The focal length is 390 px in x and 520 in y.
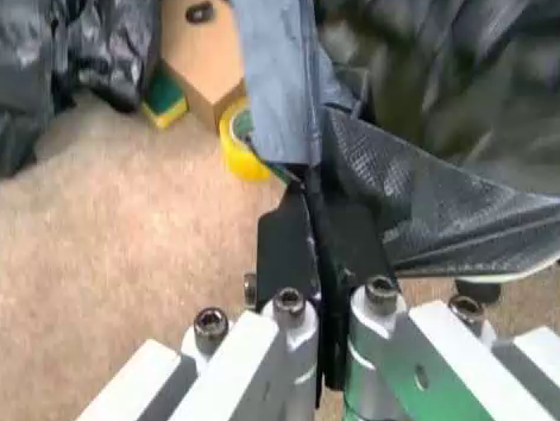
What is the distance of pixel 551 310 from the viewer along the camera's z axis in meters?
0.548

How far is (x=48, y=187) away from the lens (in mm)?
642

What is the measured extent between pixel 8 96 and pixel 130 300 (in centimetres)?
36.1

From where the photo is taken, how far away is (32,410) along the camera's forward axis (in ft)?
1.557

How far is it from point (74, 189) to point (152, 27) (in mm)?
255

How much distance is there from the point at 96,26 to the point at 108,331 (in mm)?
440

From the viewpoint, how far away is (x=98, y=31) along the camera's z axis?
0.703 m

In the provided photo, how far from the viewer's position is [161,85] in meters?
0.723

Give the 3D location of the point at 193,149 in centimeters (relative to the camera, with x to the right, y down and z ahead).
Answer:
(-15.8, -8.2, 68.6)

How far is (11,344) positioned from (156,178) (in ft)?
0.898

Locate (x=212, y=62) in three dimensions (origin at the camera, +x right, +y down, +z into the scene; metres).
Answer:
(-0.129, -0.207, 0.712)

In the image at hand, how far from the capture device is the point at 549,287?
0.564 m

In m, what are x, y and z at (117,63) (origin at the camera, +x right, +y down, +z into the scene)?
(-0.296, -0.199, 0.681)

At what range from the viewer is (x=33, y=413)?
47.2 cm

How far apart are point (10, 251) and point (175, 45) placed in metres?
0.392

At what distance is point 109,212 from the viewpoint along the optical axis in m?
0.619

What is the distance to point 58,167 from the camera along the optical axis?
66.1 cm

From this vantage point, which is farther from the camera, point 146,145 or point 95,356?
point 146,145

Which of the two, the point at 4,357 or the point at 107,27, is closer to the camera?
the point at 4,357

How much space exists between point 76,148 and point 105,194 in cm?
10.9

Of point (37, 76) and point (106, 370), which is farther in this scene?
point (37, 76)
